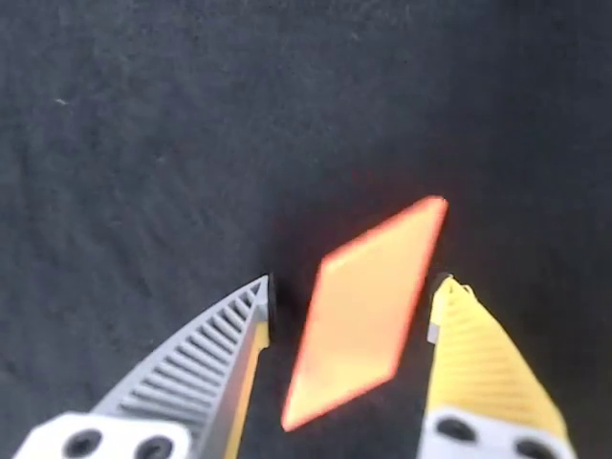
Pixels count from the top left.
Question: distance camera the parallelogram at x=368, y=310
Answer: Roughly 12.1 centimetres from the viewpoint.

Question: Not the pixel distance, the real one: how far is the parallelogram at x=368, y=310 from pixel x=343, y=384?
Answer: I'd say 2.4 centimetres.

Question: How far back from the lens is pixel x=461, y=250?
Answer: Roughly 12.0 centimetres from the viewpoint.

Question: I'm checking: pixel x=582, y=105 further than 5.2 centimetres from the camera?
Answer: yes

